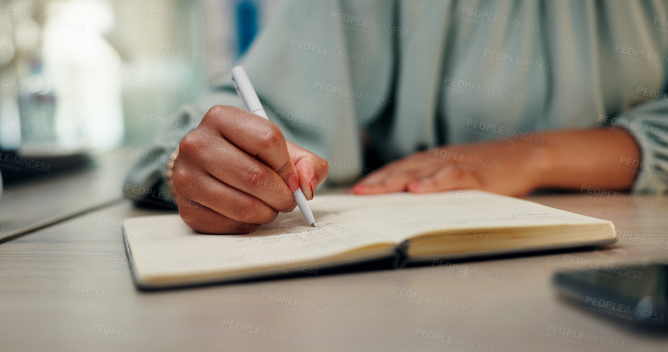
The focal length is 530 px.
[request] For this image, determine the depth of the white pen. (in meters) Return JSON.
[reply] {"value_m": 0.385}
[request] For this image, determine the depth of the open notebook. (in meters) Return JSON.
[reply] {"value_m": 0.299}
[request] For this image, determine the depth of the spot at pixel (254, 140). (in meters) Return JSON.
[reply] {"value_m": 0.328}
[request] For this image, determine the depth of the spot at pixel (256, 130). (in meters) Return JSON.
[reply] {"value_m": 0.328}
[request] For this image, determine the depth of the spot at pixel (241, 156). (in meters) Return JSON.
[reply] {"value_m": 0.335}
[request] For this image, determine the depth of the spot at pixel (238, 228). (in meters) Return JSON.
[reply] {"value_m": 0.346}
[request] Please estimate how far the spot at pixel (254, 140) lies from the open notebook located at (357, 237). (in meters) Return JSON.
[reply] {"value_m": 0.090}
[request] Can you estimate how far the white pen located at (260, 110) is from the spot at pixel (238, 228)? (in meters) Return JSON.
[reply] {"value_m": 0.092}
